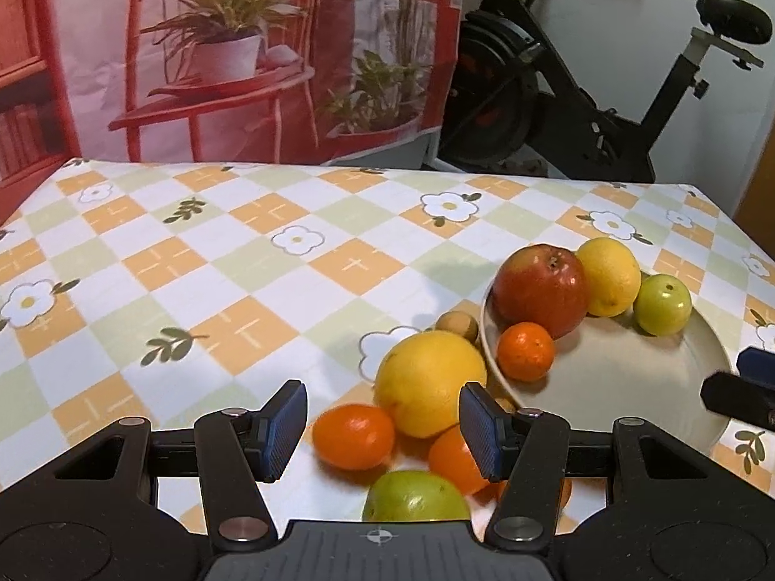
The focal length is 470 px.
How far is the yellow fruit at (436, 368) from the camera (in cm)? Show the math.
Actual size: about 5.7 cm
Opposite edges: (396, 425), (459, 336)
Apparent size = sqrt((459 - 396)^2 + (425 - 336)^2) = 109 px
Depth = focal length * actual size / apparent size = 470 * 5.7 / 109 = 24.6 cm
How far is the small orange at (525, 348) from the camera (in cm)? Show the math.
Actual size: about 3.6 cm
Opposite edges: (525, 322), (525, 382)
Apparent size = 382 - 322 = 60 px
Depth = focal length * actual size / apparent size = 470 * 3.6 / 60 = 28.2 cm
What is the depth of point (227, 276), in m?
0.342
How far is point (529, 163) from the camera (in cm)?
141.1
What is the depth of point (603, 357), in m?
0.297
